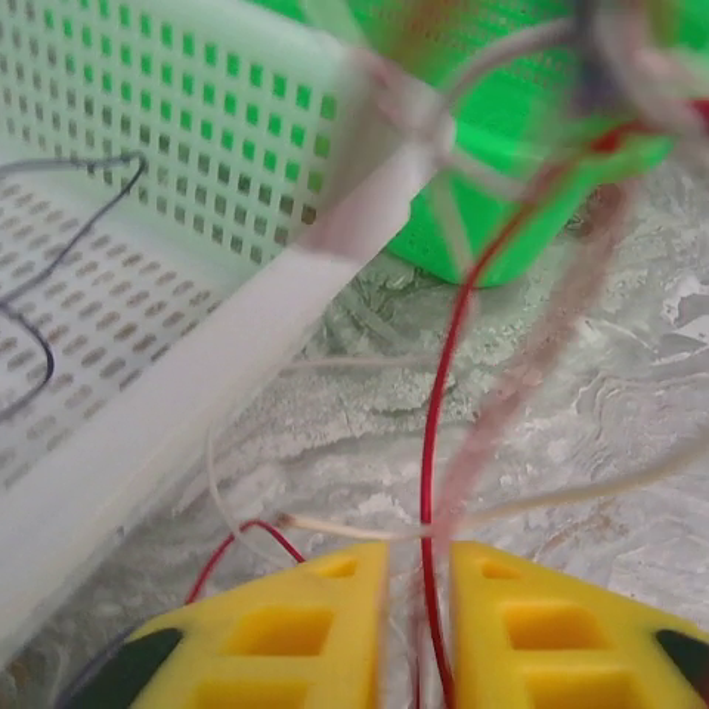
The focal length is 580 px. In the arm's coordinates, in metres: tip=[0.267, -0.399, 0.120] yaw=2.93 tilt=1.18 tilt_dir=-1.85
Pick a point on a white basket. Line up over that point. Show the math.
White basket: pixel (216, 87)
Going straight down, the gripper lands at: (360, 704)
Gap right in the picture ≈ -0.073 m
Gap up in the picture ≈ 0.184 m
Picture right, in the arm's axes = (cos(yaw), sin(yaw)) = (cos(2.93), sin(2.93)) = (-0.978, 0.210)
Picture up, in the arm's axes = (-sin(yaw), cos(yaw)) = (-0.210, -0.978)
Move = gap right * picture right + gap up * picture up = -0.073 * (-0.978, 0.210) + 0.184 * (-0.210, -0.978) = (0.033, -0.195) m
Goal = tip + move = (0.267, -0.399) + (0.033, -0.195) = (0.300, -0.594) m
Length of the move = sqrt(0.033^2 + (-0.195)^2) = 0.198 m
Lined up before the move (within 0.02 m)? 0.198 >= 0.02, so no
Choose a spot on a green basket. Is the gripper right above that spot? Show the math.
Green basket: pixel (498, 110)
Going straight down, the gripper lands at: (360, 704)
Gap right in the picture ≈ 0.070 m
Gap up in the picture ≈ 0.350 m
Picture right, in the arm's axes = (cos(yaw), sin(yaw)) = (cos(2.93), sin(2.93)) = (-0.978, 0.210)
Picture up, in the arm's axes = (-sin(yaw), cos(yaw)) = (-0.210, -0.978)
Move = gap right * picture right + gap up * picture up = 0.070 * (-0.978, 0.210) + 0.350 * (-0.210, -0.978) = (-0.142, -0.328) m
Goal = tip + move = (0.267, -0.399) + (-0.142, -0.328) = (0.125, -0.727) m
Length of the move = sqrt((-0.142)^2 + (-0.328)^2) = 0.357 m
Lined up (within 0.02 m)? 0.357 >= 0.02, so no
